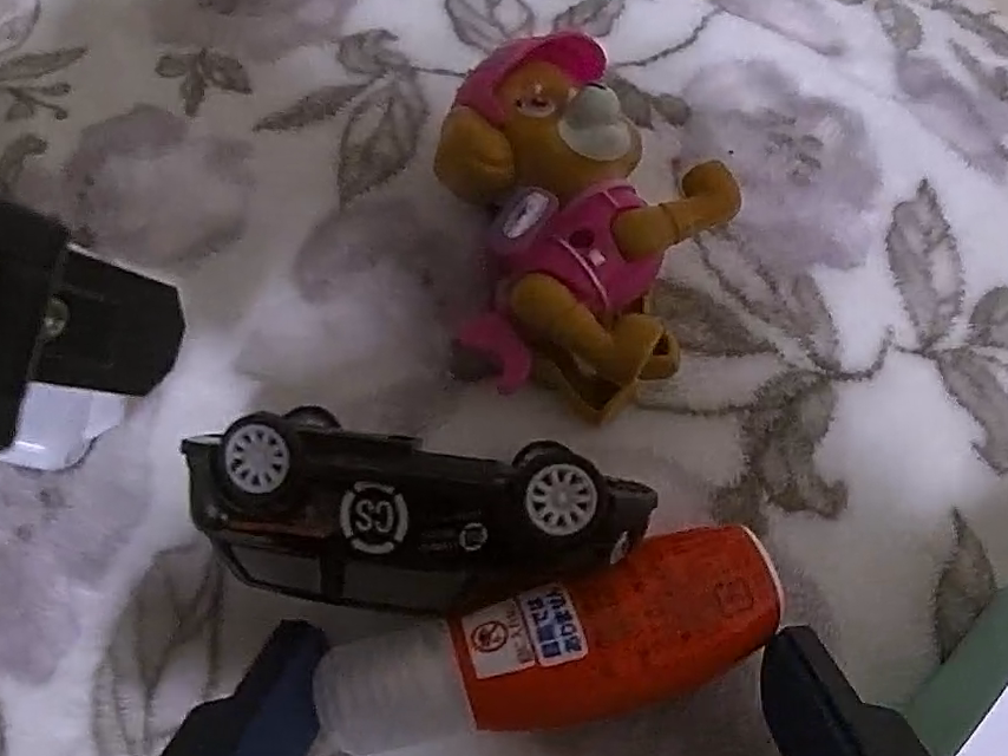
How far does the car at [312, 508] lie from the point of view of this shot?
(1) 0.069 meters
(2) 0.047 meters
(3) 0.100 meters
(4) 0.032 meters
(3)
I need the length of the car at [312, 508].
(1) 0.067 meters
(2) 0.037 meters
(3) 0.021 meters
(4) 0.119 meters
(1)
